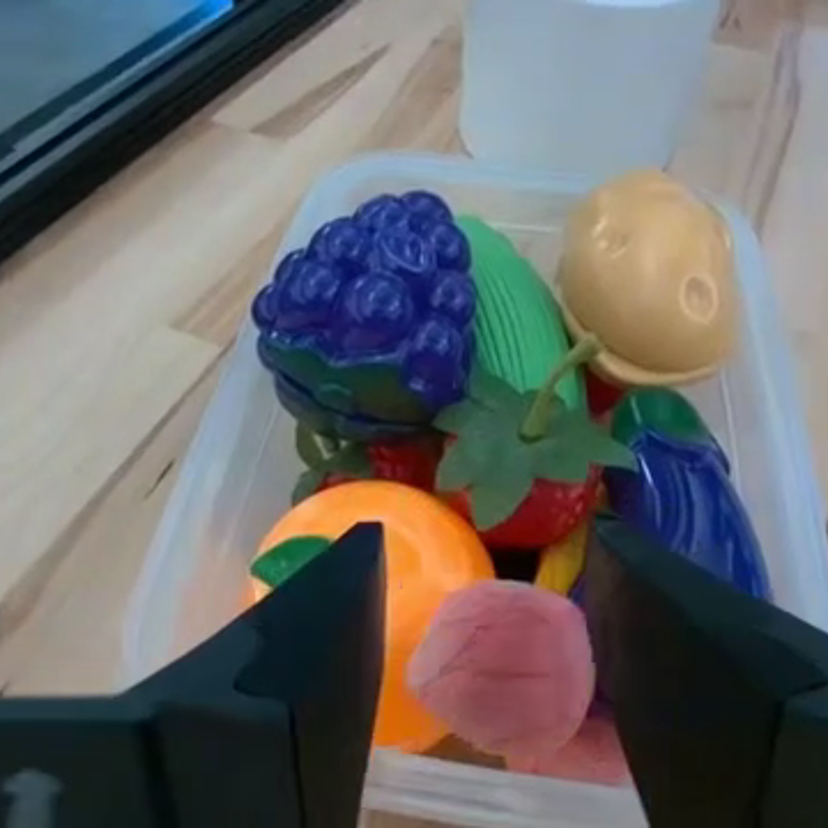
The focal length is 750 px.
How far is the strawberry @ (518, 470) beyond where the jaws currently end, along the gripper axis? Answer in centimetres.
3.4 centimetres
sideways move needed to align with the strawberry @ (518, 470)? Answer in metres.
right 0.010 metres
